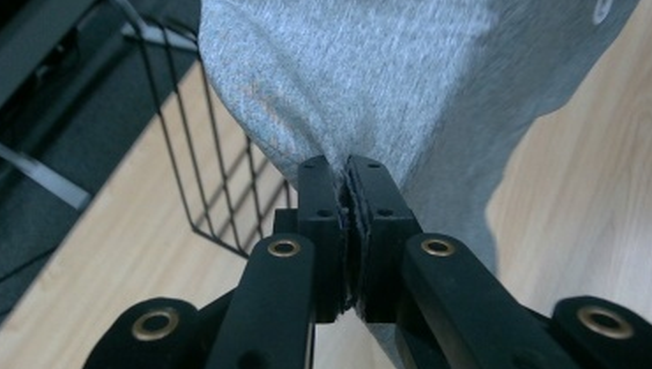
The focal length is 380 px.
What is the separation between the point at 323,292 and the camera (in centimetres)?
8.8

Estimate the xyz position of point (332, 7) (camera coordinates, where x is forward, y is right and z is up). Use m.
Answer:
(0.154, 0.002, 0.070)

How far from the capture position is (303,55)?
0.143 metres

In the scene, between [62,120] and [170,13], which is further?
[170,13]

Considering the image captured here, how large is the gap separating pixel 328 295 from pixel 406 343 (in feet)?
0.066

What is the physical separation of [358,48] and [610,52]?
13.25 inches

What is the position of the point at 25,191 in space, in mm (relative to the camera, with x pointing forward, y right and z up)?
(1459, -1190, -28)

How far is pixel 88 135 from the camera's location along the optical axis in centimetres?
152.9

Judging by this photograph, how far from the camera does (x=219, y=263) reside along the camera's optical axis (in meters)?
0.356

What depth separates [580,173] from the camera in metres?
0.316

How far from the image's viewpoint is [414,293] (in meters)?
0.073

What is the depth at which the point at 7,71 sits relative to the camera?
1340mm

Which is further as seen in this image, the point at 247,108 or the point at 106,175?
the point at 106,175

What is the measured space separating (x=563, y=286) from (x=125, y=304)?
37.6 cm

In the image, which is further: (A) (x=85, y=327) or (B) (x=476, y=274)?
(A) (x=85, y=327)

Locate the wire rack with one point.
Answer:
(221,172)

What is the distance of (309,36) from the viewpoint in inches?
5.85

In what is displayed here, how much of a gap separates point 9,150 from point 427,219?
5.584 feet
